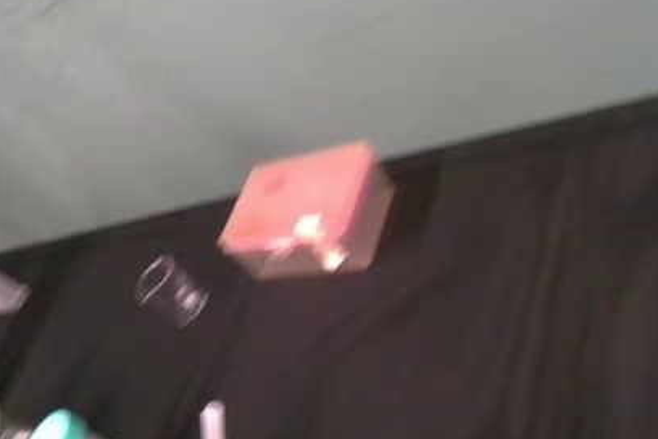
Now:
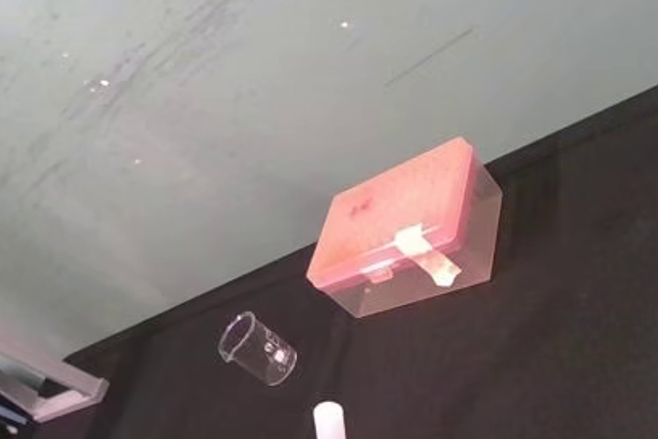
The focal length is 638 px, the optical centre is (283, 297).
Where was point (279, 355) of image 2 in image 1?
[190, 299]
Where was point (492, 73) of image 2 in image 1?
[416, 52]
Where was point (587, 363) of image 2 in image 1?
[424, 353]
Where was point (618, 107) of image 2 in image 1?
[494, 138]
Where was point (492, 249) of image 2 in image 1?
[376, 239]
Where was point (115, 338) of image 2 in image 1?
[36, 248]
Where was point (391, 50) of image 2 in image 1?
[328, 14]
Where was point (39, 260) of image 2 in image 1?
out of view
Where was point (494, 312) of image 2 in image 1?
[367, 296]
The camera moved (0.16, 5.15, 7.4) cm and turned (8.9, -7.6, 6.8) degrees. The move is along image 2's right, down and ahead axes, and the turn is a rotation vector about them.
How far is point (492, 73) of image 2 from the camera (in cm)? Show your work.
Match in image 1: (416, 52)
Lens distortion: small
With the camera's turn undone = (416, 52) rotated by (-8.9, 7.6, -6.8) degrees = (474, 135)
Parallax in y = 135 − 73 = 62 px
Pixels from centre = 135 − 297 = -162 px
Depth = (focal length × move down − pixels from centre × move ahead) / parallax = (638 × 5.15 − (-162) × 7.4) / 62 = (3285.7 − (-1198.8)) / 62 = 4484.5 / 62 = 72.3 cm
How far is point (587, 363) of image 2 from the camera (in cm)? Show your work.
Match in image 1: (424, 353)
Lens distortion: small
With the camera's turn undone = (424, 353) rotated by (-8.9, 7.6, -6.8) degrees = (533, 436)
Parallax in y = 436 − 363 = 73 px
Pixels from centre = 436 − 297 = 139 px
Depth = (focal length × move down − pixels from centre × move ahead) / parallax = (638 × 5.15 − 139 × 7.4) / 73 = (3285.7 − 1028.6) / 73 = 2257.1 / 73 = 30.9 cm
